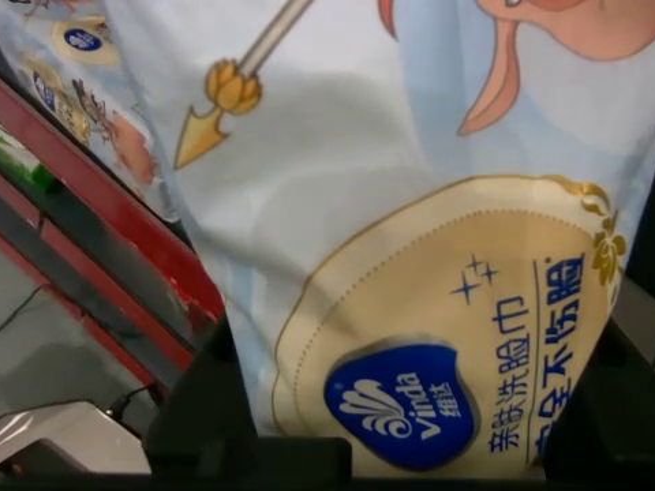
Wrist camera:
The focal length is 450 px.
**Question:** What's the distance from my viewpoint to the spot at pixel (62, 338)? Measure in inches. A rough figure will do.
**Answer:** 47 in

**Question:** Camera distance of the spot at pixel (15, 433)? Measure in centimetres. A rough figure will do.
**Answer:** 93 cm

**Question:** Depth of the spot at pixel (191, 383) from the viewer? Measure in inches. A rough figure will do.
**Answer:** 3 in

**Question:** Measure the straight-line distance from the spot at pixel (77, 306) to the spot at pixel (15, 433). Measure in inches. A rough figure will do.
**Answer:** 12 in

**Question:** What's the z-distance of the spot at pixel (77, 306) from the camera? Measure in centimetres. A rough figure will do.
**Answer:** 115 cm

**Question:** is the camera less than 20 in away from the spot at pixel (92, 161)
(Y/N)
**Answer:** Y

